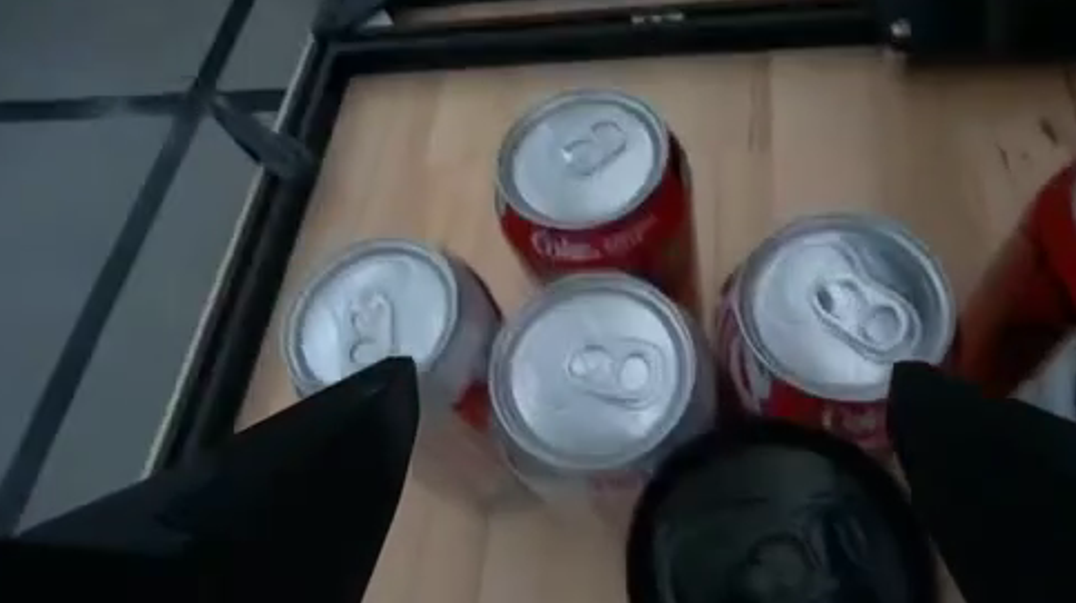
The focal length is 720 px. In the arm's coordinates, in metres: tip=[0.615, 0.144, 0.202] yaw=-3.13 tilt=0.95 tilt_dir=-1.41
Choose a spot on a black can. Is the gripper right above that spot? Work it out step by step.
Black can: pixel (780, 548)
Going straight down, the gripper lands at: (686, 469)
Offset right in the picture ~ 0.016 m
Offset up in the picture ~ -0.015 m
Picture right, in the arm's axes = (cos(yaw), sin(yaw)) = (cos(-3.13), sin(-3.13)) = (-1.000, -0.012)
Picture up, in the arm's axes = (-sin(yaw), cos(yaw)) = (0.012, -1.000)
Move = offset right * picture right + offset up * picture up = 0.016 * (-1.000, -0.012) + (-0.015) * (0.012, -1.000) = (-0.016, 0.015) m
Goal = tip + move = (0.615, 0.144) + (-0.016, 0.015) = (0.599, 0.159) m
Distance to move = sqrt((-0.016)**2 + 0.015**2) = 0.022 m
Lined up (within 0.02 m)? 0.022 >= 0.02, so no
